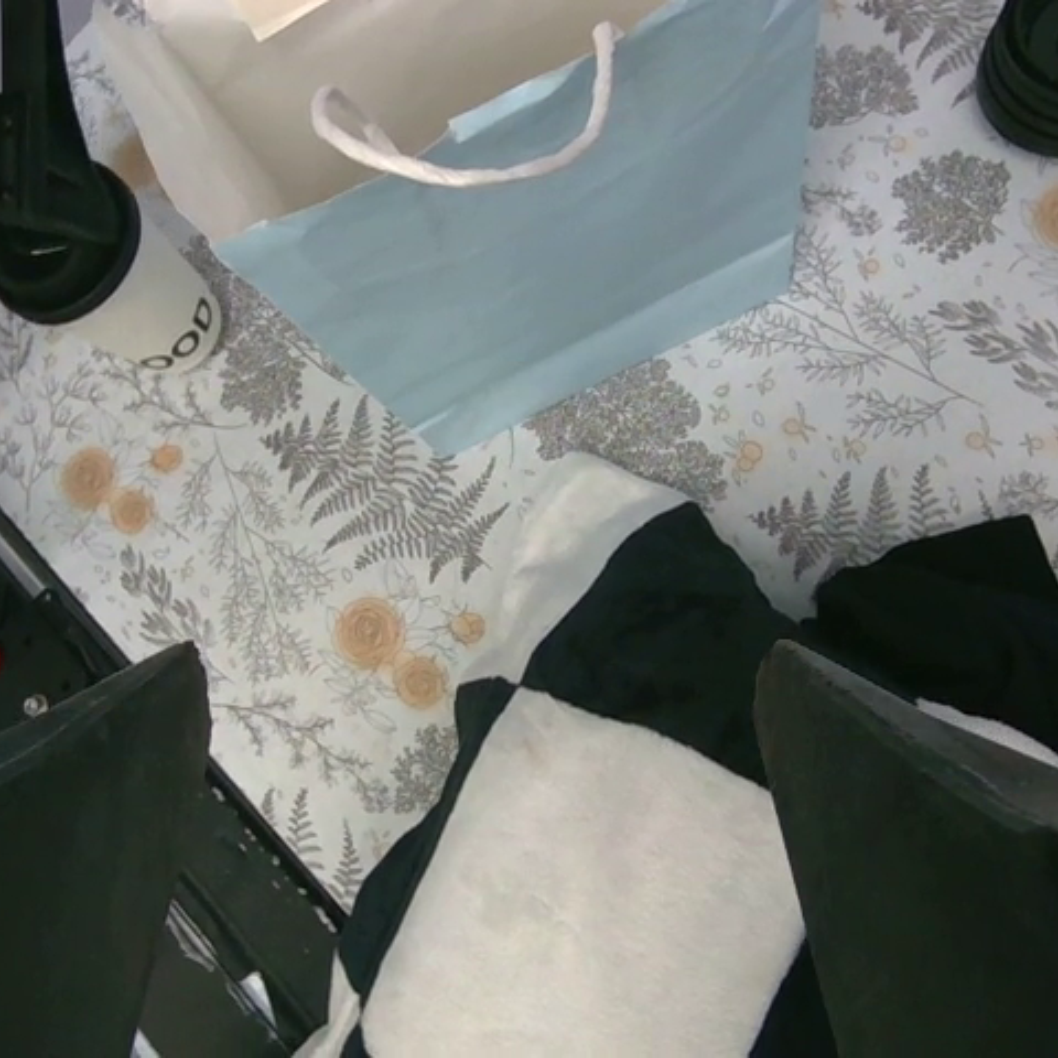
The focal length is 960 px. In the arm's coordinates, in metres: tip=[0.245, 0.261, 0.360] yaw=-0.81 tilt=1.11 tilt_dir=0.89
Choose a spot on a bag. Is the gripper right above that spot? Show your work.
Bag: pixel (505, 270)
Spot straight below the gripper: (634, 711)
Error right in the image ~ -0.038 m
Error up in the image ~ 0.165 m
Image right, in the arm's axes = (cos(yaw), sin(yaw)) = (cos(-0.81), sin(-0.81)) = (0.689, -0.724)
Image up, in the arm's axes = (-sin(yaw), cos(yaw)) = (0.724, 0.689)
Move = error right * image right + error up * image up = -0.038 * (0.689, -0.724) + 0.165 * (0.724, 0.689) = (0.093, 0.141) m
Target = tip + move = (0.245, 0.261) + (0.093, 0.141) = (0.338, 0.402) m
Distance to move = sqrt(0.093**2 + 0.141**2) = 0.169 m
Lined up (within 0.02 m)? 0.169 >= 0.02, so no
